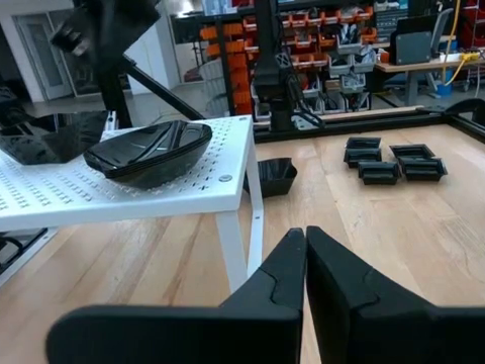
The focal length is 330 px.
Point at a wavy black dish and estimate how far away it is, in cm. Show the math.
Position in the image: (152, 155)
Edges: (103, 173), (211, 136)
Apparent size = √((211 - 103)² + (173 - 136)²) = 114 px
Physical size ≈ 7.7 cm
Distance from the camera = focal length · physical size / apparent size = 330 · 7.7 / 114 = 22.3 cm
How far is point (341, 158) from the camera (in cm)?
61.5
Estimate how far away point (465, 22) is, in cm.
354.4
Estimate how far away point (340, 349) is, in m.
0.07
